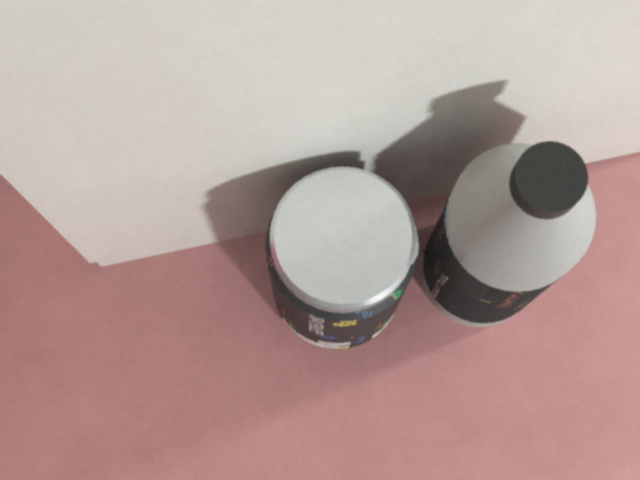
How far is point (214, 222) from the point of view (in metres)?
0.582

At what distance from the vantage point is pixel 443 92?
45.6cm

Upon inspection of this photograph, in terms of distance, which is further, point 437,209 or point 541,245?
point 437,209

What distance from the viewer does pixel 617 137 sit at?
0.596 m

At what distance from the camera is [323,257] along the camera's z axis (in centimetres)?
48.8

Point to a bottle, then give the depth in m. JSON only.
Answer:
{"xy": [508, 232], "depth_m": 0.462}

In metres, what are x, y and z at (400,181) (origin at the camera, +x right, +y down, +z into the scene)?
(0.044, -0.032, 0.585)

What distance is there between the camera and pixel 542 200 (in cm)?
43.1

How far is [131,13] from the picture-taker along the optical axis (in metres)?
0.322

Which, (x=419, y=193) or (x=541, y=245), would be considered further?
(x=419, y=193)

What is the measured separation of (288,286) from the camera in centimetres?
49.1

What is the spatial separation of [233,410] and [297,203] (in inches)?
6.43

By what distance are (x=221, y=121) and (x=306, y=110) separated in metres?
0.036

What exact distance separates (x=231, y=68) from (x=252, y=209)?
19.8cm

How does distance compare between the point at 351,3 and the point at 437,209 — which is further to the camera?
the point at 437,209

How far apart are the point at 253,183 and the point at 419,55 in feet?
0.472

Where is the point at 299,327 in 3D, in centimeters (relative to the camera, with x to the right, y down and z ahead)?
(-1.1, 4.7, 56.7)

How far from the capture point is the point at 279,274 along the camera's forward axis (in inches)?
19.45
